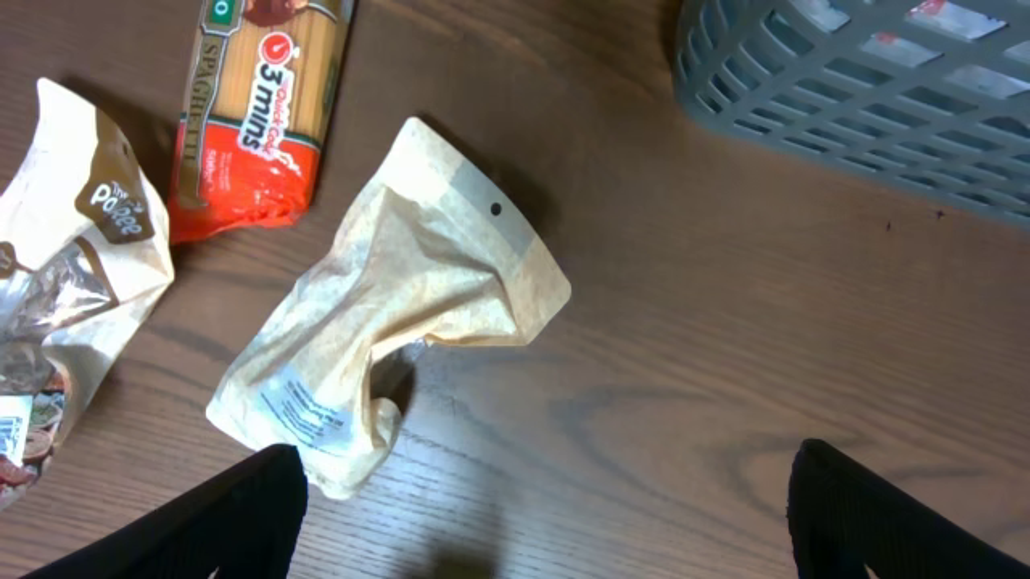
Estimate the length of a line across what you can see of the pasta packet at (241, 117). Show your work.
True span ≈ 7.8 cm
Endpoints: (184, 106), (325, 133)
Apparent span = √((325 − 184)² + (133 − 106)²) = 144 px
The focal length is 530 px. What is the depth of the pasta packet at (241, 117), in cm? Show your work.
Depth = focal length × true span / apparent span = 530 × 7.8 / 144 = 28.7 cm
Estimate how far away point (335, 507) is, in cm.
33.1
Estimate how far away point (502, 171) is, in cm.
34.0
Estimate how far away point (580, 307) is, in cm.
34.2
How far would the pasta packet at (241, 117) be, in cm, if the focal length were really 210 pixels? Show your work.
Depth = focal length × true span / apparent span = 210 × 7.8 / 144 = 11.4 cm
